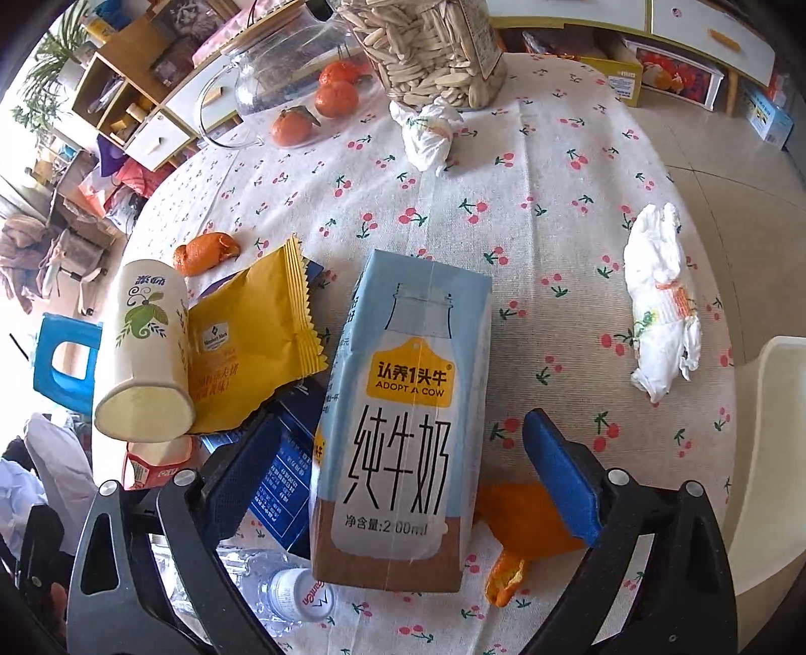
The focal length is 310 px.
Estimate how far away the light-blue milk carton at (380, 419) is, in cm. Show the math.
Physical size ≈ 5.3 cm
Edges: (322, 412), (483, 433)
Size in the image = √((483 - 322)² + (433 - 412)²) = 162 px
Distance = focal length × physical size / size in the image = 310 × 5.3 / 162 = 10.1 cm
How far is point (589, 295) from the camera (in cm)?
12.7
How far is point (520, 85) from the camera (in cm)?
17.6
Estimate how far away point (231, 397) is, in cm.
11.0
